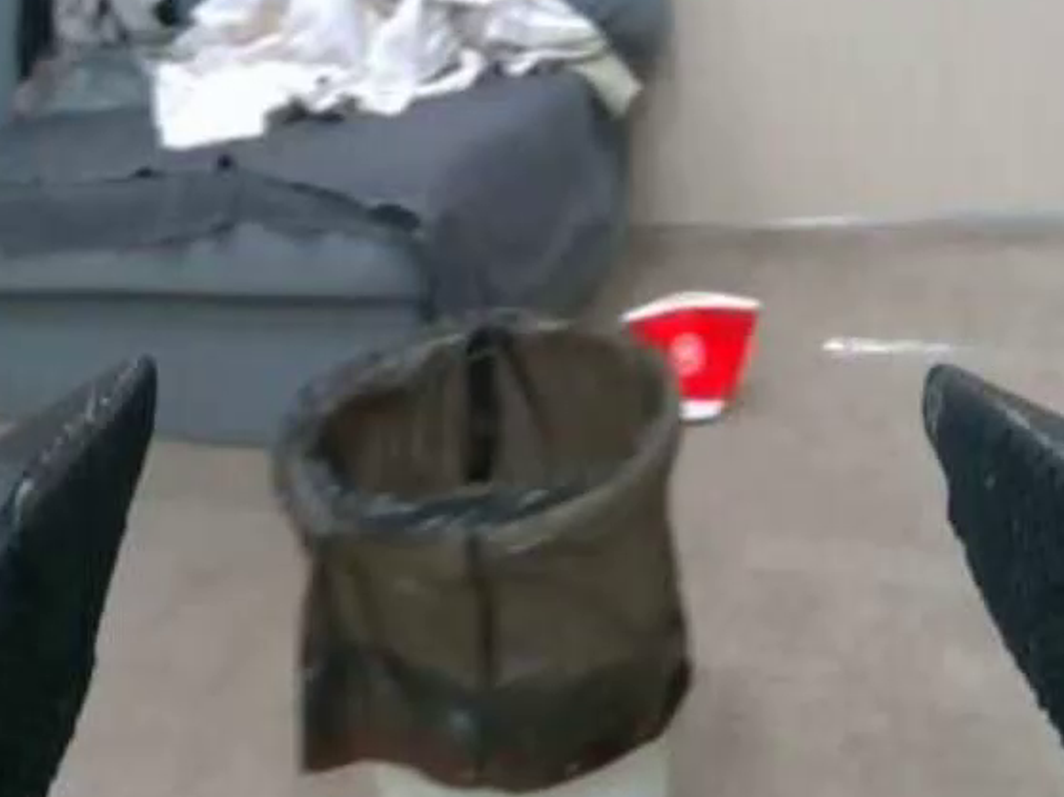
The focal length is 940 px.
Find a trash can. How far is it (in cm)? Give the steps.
Pixel: (532, 704)
Opposite edges: (299, 647), (684, 631)
Apparent size = sqrt((684 - 299)^2 + (647 - 631)^2) = 385 px
Physical size ≈ 22.6 cm
Distance = focal length * physical size / apparent size = 940 * 22.6 / 385 = 55.2 cm
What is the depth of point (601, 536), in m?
0.48
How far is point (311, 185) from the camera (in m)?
1.06
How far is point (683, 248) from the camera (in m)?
1.57
